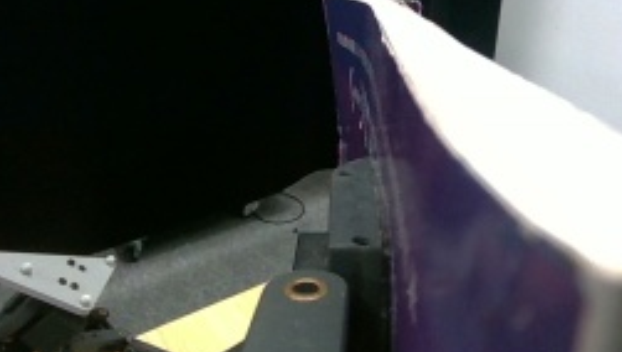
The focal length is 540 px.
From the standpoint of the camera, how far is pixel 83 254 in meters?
1.441

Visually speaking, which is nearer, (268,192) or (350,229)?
(350,229)

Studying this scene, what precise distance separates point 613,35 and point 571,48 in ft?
0.411

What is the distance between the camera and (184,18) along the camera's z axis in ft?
4.305

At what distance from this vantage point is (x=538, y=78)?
157.7cm

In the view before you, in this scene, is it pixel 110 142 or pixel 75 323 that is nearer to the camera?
pixel 75 323

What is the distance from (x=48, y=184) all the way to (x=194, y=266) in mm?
492

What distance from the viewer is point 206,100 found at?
4.754ft

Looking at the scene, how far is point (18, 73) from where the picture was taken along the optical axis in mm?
1152

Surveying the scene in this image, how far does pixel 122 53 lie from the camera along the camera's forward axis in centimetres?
126.1

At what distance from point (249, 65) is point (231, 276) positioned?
0.597m

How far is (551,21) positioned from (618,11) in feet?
0.634

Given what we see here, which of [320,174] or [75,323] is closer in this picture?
[75,323]

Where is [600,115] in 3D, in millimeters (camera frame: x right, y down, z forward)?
(816, -171, 1449)

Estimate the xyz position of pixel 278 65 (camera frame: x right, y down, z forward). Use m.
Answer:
(-0.088, -0.312, 1.528)

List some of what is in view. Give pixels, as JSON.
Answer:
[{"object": "paperback", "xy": [521, 281]}]

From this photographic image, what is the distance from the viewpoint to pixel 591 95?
1.457 metres

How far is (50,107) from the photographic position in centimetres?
122.2
